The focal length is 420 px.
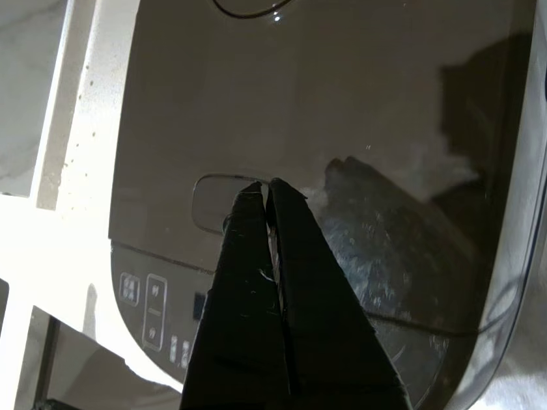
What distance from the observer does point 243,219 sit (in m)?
0.116

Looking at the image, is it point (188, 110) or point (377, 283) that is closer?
point (377, 283)

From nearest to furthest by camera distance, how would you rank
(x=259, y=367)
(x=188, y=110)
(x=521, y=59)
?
(x=259, y=367) < (x=521, y=59) < (x=188, y=110)

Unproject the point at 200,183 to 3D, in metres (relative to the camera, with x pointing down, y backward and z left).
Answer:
(-0.012, -0.240, 0.043)

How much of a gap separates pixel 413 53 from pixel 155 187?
0.545 ft

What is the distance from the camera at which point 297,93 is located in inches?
8.08

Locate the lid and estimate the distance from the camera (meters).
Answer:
[340,95], 0.192 meters

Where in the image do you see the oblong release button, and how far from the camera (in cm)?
(212, 202), 23.3 cm

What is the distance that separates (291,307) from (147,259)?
0.201 m

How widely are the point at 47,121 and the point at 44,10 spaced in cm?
18.9

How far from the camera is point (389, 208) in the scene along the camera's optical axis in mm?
178

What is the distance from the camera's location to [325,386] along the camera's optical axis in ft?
0.225

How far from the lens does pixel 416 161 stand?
173mm

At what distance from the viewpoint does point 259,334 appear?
0.261ft

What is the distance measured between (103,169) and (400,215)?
0.592 metres

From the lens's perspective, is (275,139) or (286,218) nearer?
(286,218)

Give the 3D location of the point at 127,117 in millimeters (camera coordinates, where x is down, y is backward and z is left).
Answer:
(-61, -286, 102)

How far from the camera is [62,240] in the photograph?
27.71 inches

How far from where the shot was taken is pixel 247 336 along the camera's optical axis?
79mm
